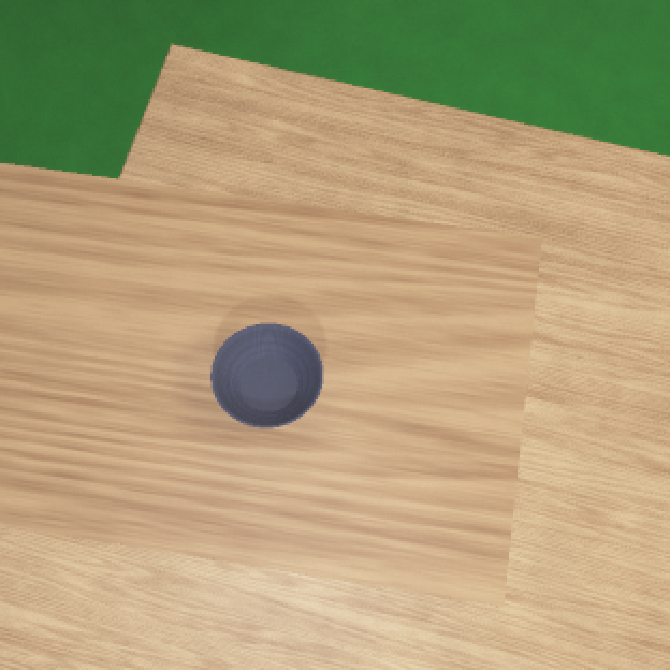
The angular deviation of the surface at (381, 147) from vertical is 90°.
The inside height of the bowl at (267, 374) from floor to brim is 2.0 centimeters.
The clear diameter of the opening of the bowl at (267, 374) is 8.4 centimeters.
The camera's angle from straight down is 24°.
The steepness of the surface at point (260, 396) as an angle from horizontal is 1°.
